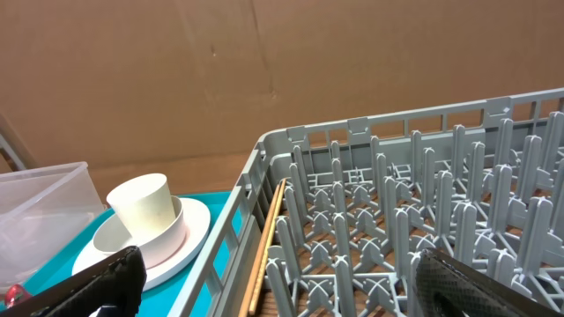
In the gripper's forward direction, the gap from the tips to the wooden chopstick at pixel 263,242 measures 0.192 metres.
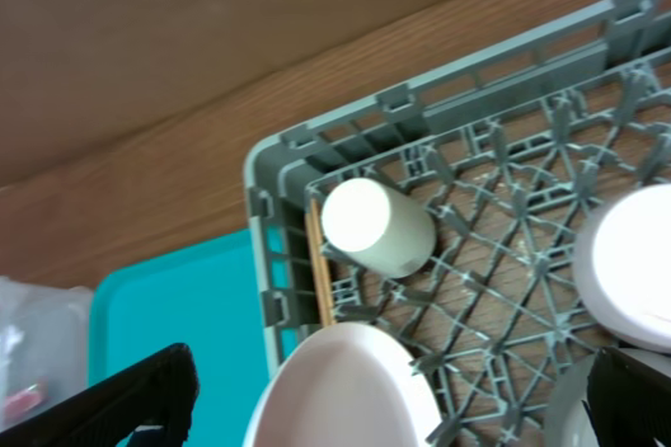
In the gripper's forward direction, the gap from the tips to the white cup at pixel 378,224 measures 0.199 metres.
